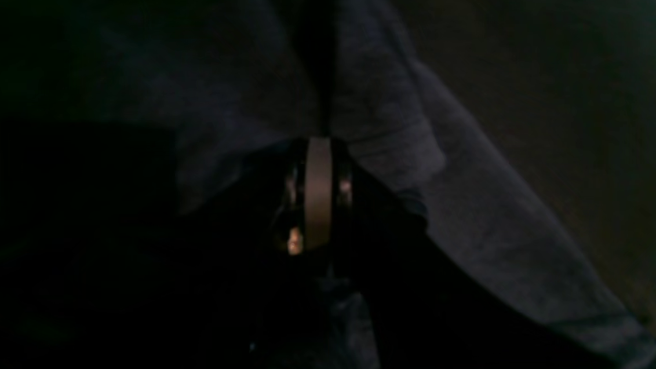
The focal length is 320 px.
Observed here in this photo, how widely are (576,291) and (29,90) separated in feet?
0.927

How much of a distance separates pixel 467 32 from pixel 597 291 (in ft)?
0.596

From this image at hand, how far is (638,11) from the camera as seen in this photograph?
0.183 m

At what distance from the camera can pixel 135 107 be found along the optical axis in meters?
0.109

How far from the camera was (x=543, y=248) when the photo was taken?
0.588ft

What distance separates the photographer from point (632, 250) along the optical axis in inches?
8.24

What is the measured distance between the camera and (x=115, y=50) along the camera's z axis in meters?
0.107

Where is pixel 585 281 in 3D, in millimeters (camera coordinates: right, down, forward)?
(158, 60, 195)

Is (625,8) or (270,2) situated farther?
(625,8)

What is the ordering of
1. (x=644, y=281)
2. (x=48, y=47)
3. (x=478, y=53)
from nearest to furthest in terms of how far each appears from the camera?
(x=48, y=47)
(x=478, y=53)
(x=644, y=281)

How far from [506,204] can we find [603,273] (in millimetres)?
103

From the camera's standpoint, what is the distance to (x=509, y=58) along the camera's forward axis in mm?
157

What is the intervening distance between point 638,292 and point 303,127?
0.852ft

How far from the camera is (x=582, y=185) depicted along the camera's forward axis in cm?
18.6

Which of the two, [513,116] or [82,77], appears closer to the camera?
[82,77]

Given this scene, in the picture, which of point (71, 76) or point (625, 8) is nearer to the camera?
point (71, 76)

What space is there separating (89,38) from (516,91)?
18.3 centimetres

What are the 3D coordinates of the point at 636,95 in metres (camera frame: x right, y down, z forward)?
(0.185, -0.053, 0.191)

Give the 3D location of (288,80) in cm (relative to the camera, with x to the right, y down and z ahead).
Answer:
(-1.6, -4.1, 12.5)

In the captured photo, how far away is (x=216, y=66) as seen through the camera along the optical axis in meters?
0.117

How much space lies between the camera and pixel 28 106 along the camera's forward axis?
10.1 centimetres

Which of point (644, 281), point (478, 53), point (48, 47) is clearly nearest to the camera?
point (48, 47)

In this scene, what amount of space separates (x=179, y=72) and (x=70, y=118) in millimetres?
39
